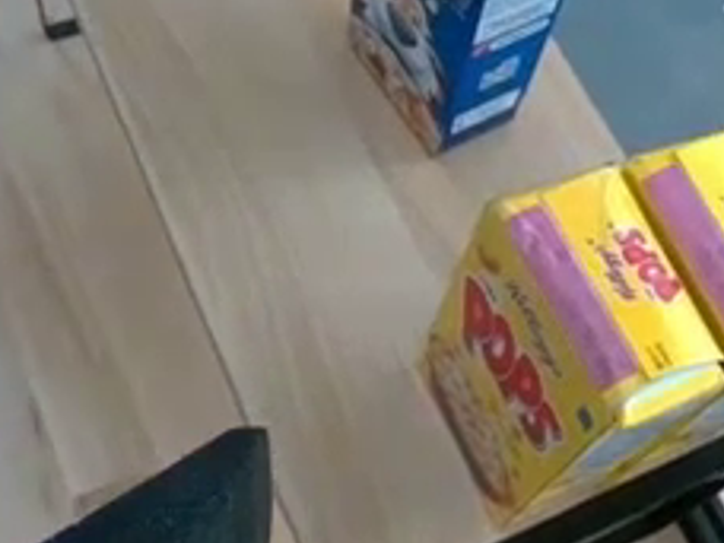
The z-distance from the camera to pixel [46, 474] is 50.9 cm.
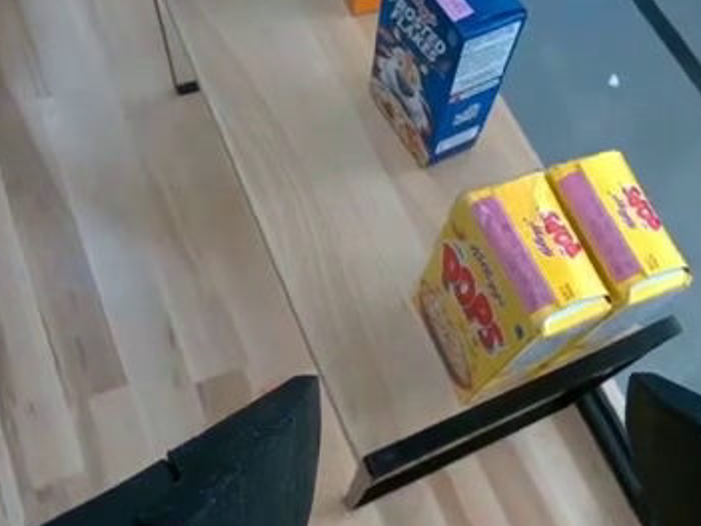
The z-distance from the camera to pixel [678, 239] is 162.1 cm.
